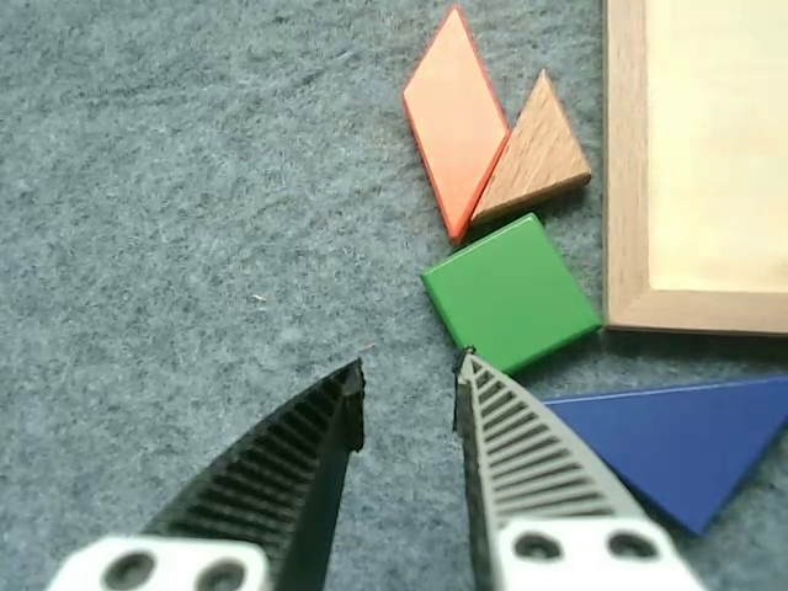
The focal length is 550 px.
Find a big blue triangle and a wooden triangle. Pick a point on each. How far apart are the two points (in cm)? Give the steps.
Big blue triangle: at (671, 436), depth ≈ 13.0 cm
Wooden triangle: at (532, 153), depth ≈ 15.2 cm
Difference in the image plane ≈ 7.7 cm
Depth difference = 15.2 - 13.0 = 2.2 cm
Total distance = sqrt(difference in the image plane^2 + depth difference^2) = sqrt(7.7^2 + 2.2^2) = 8.0 cm
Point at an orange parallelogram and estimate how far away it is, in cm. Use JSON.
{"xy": [456, 117], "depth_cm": 15.9}
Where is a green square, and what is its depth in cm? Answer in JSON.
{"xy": [511, 294], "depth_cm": 14.5}
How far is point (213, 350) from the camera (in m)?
0.171
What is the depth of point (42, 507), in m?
0.173
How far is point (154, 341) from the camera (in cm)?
17.6
